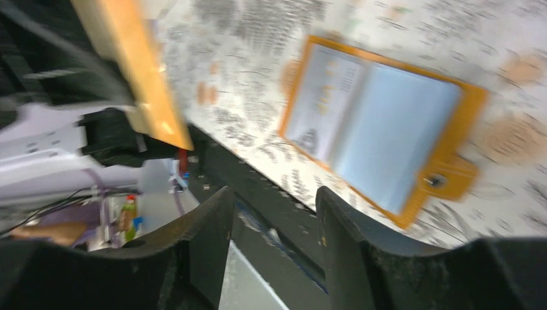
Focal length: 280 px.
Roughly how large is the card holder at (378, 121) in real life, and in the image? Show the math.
True size ≈ 16.5 cm
Opposite edges: (287, 109), (475, 167)
Size in pixels = √((475 − 287)² + (167 − 109)²) = 197 px
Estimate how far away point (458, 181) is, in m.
0.172
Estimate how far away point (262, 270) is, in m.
0.346
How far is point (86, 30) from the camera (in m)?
0.163
